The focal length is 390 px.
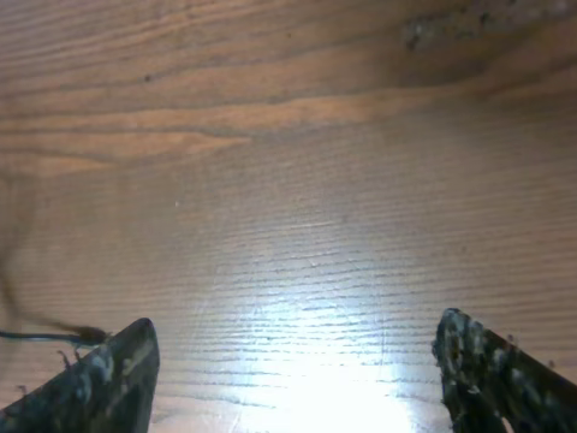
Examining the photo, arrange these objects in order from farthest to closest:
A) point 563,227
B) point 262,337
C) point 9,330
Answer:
1. point 9,330
2. point 262,337
3. point 563,227

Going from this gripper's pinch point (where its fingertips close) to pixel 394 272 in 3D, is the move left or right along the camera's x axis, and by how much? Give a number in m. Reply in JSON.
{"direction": "right", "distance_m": 0.063}

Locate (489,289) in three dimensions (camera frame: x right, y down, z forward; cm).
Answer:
(11.3, 4.1, 21.9)

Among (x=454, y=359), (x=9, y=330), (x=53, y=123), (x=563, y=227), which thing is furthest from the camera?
(x=9, y=330)

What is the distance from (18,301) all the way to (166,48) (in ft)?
0.726

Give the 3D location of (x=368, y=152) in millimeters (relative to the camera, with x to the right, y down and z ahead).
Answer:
(46, -37, 227)

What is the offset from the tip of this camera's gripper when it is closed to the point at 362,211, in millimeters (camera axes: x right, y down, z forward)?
(44, -38, 136)

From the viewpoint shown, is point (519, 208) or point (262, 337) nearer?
point (519, 208)

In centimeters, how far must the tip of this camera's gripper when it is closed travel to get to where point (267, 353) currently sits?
16.8

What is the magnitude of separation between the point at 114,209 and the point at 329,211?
150mm

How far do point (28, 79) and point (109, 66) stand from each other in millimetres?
69

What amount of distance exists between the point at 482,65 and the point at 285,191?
0.425ft

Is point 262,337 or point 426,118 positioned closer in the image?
point 426,118

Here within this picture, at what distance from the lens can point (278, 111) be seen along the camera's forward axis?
23.7 centimetres

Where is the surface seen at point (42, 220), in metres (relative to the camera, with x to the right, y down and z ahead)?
(-0.181, 0.003, 0.285)

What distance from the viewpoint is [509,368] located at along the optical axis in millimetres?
68

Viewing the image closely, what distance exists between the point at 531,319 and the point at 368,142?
0.439 ft

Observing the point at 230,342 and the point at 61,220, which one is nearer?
the point at 230,342

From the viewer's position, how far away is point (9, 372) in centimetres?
30.6

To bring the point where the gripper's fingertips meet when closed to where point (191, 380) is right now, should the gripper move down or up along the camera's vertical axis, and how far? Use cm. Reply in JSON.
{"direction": "down", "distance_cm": 7.9}

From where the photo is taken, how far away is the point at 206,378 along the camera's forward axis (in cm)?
26.5

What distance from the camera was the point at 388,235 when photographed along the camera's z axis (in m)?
0.229

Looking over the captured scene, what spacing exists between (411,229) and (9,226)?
0.956 feet

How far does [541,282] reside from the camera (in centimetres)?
21.2

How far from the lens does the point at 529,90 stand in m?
0.205

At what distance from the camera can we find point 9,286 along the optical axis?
0.298 m

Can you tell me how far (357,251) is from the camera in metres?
0.234
